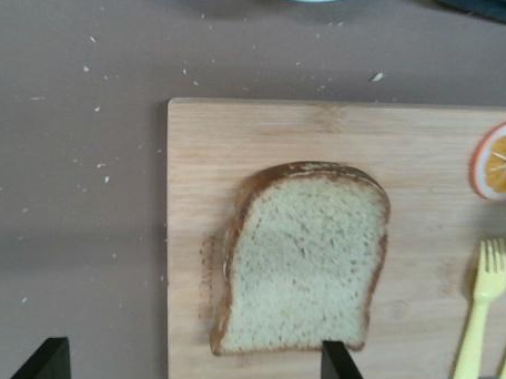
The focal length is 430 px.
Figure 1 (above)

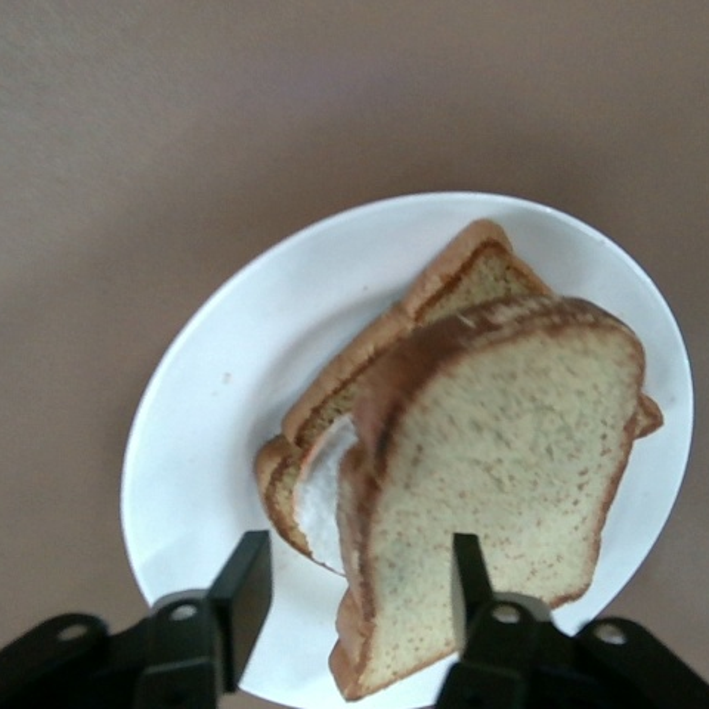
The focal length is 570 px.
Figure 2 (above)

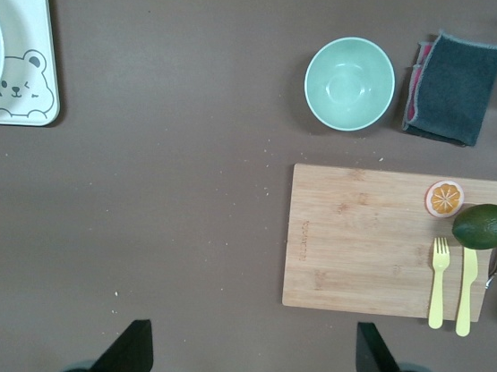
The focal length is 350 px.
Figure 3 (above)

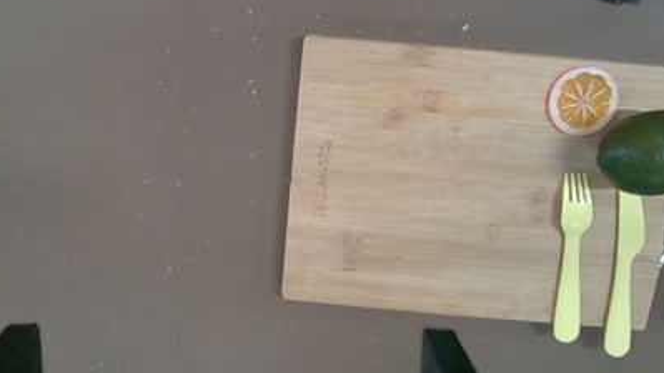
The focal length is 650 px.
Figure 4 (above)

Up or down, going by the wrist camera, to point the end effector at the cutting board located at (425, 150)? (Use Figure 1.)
up
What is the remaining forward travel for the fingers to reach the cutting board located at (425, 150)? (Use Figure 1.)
125 mm
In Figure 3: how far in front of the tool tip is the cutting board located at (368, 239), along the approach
377 mm
